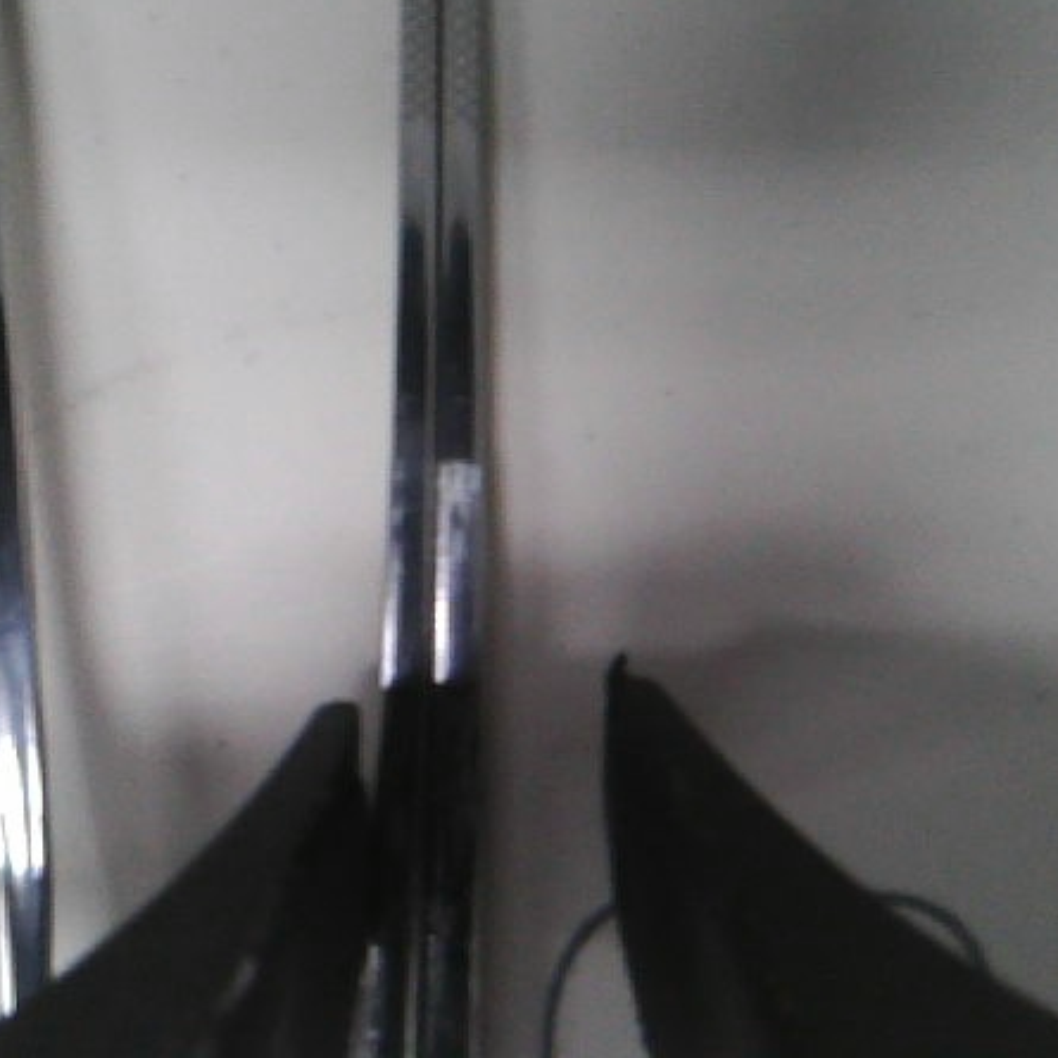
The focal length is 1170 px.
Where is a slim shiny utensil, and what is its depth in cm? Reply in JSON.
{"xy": [419, 985], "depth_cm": 12.5}
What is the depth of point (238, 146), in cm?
12.8
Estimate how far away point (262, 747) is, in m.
0.129
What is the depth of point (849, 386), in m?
0.124
